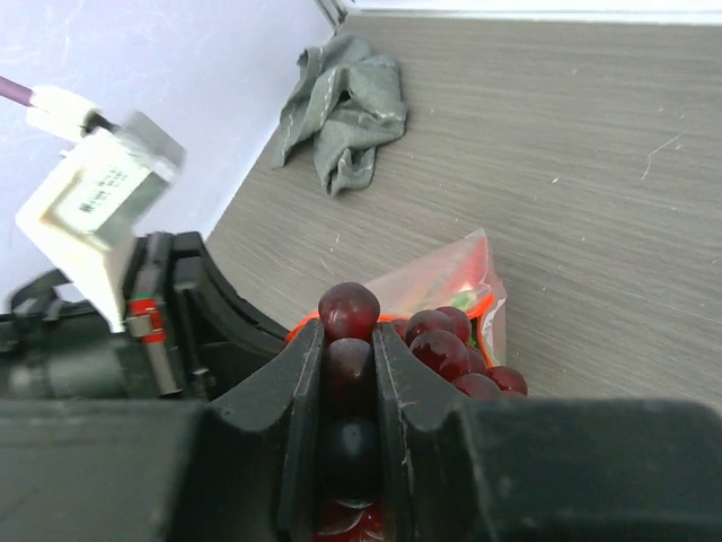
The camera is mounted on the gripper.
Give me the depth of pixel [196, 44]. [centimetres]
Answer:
Maybe 64.3 cm.
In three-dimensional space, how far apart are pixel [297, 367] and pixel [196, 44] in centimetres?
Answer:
About 68.6 cm.
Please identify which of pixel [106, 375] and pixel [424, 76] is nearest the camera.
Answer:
I'd say pixel [106, 375].
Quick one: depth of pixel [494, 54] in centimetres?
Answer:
Its depth is about 57.6 cm.
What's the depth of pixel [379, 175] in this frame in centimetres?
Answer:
59.7 cm from the camera.
